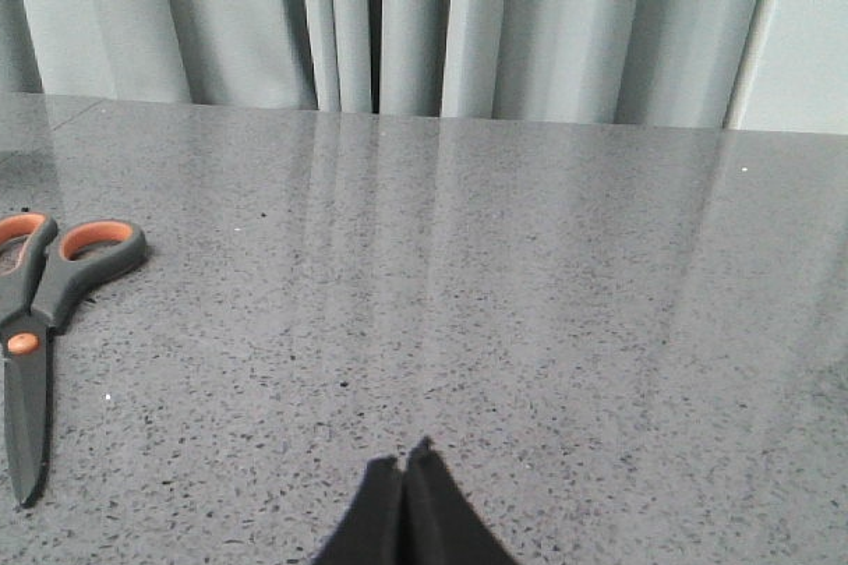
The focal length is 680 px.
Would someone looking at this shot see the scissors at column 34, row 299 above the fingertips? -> Yes.
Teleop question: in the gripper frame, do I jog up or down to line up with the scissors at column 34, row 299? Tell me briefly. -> It's down in the gripper's frame.
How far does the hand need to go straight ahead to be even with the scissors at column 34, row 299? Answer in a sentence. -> The forward distance from the fingertips along the tool axis to the scissors at column 34, row 299 is 17.4 cm.
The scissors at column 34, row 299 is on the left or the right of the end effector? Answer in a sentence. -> The side of the gripper that the scissors at column 34, row 299 is on is the left.
